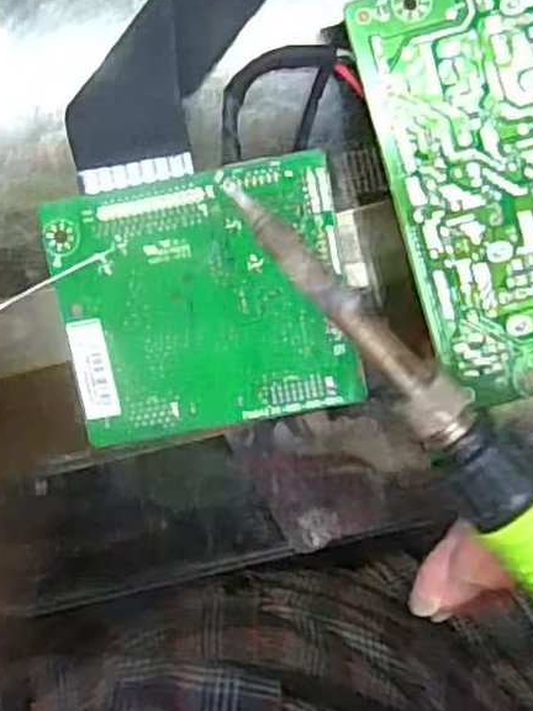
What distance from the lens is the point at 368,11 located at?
205 millimetres

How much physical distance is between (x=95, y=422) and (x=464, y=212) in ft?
0.380

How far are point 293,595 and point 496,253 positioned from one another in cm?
23.9

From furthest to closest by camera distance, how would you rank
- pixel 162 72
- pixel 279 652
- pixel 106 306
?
pixel 279 652 > pixel 106 306 > pixel 162 72

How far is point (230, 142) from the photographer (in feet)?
0.746

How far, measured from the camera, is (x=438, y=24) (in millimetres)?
206

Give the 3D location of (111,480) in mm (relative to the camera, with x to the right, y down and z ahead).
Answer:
(-72, 56, 381)

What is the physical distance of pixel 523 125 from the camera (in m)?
0.213

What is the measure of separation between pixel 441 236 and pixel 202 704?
0.185 metres

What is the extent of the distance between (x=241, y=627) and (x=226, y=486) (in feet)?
0.195

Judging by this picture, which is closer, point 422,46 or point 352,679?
point 422,46

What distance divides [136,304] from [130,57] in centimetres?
6.7

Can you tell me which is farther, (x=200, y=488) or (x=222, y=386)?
(x=200, y=488)

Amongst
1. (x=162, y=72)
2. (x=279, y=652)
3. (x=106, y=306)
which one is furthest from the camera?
(x=279, y=652)

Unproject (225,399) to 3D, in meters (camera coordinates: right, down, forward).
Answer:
(-0.012, 0.012, 0.233)

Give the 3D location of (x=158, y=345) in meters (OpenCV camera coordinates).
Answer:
(-0.030, -0.003, 0.227)

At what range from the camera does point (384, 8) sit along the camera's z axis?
0.205 metres

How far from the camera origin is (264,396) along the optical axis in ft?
0.765

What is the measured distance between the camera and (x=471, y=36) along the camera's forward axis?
207 mm

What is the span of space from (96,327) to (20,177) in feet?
0.171

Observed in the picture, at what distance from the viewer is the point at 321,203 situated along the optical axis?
216 mm

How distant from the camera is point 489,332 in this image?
223 millimetres
